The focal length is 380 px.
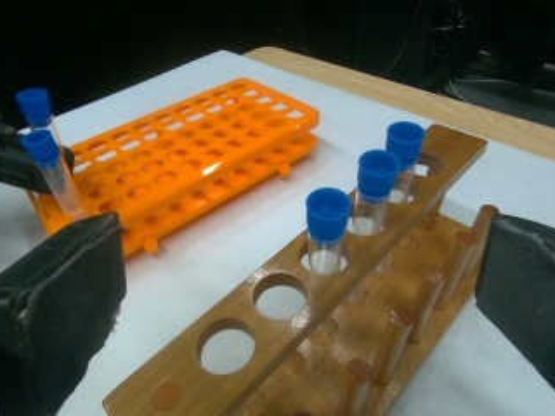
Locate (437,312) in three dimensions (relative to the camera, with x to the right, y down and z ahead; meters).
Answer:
(0.094, 0.062, 0.226)

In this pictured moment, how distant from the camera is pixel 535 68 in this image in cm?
145.1

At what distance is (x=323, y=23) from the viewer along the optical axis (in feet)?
4.950

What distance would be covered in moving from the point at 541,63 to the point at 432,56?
399 mm

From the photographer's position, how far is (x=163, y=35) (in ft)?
3.996

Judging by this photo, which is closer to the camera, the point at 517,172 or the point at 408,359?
the point at 408,359

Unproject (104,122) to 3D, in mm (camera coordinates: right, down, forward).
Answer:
(-216, -107, 461)

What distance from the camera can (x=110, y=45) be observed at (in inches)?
42.48

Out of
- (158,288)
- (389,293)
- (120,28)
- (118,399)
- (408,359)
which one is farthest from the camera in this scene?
(120,28)

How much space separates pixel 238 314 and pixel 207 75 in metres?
0.470

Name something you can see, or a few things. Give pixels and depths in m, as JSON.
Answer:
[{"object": "wooden rack", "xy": [285, 330], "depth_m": 0.145}]

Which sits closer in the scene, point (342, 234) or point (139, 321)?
point (342, 234)

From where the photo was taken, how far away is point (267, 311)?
25.0 centimetres

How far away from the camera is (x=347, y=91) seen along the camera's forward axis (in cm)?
52.0

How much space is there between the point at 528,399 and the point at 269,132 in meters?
0.248

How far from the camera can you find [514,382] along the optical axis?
0.209 meters

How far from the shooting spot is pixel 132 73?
1.172 meters

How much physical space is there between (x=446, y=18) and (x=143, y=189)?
1.824 m
